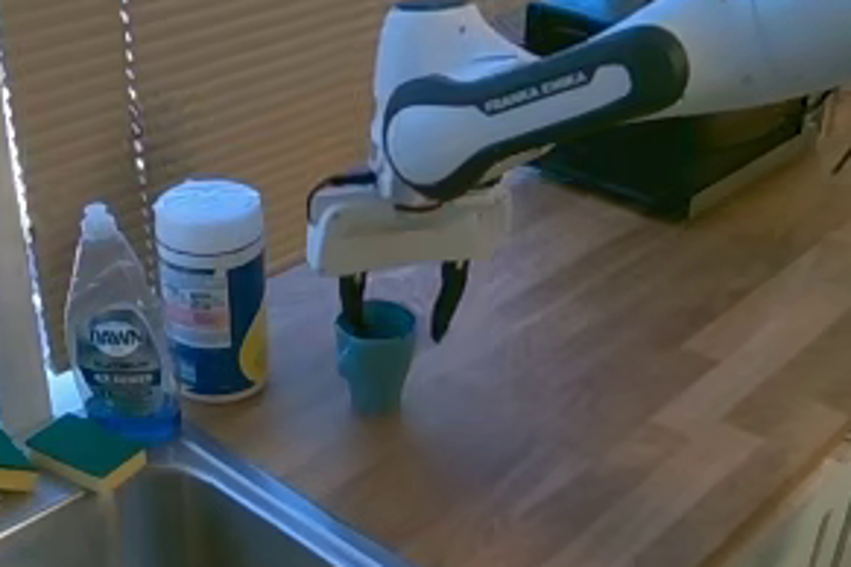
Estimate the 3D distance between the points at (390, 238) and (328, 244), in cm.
6.1
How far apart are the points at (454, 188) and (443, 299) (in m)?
0.260
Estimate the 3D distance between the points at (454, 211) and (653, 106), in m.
0.320
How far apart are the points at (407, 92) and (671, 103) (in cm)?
20.6
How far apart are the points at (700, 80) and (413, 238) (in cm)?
36.1
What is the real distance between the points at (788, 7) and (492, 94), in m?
0.209
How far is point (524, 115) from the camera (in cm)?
86.4
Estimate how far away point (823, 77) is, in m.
0.782
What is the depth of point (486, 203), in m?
1.117
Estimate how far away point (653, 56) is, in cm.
80.0
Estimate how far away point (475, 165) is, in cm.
90.2
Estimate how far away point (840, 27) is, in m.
0.748
